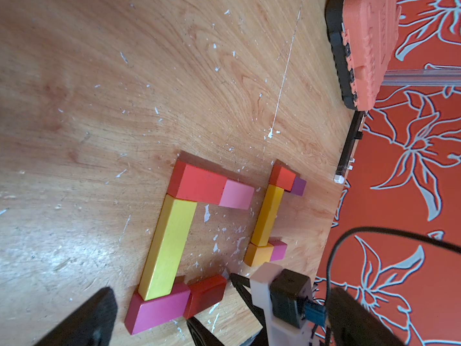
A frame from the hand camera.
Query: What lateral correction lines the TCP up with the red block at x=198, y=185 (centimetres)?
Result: Just about 2 centimetres left.
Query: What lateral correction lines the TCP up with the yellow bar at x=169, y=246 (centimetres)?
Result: Just about 5 centimetres left.
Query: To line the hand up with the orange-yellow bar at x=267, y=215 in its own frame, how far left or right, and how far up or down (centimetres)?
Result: The gripper should go 7 centimetres right and 11 centimetres down.
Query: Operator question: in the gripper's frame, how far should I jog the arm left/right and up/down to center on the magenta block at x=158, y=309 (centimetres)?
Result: To center the magenta block at x=158, y=309 on the tool axis, the gripper moves 6 centimetres left and 11 centimetres down.
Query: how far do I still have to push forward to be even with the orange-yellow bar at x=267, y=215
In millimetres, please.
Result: 206 millimetres from the fingertips.
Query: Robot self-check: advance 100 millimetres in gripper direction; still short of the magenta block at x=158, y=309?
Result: no
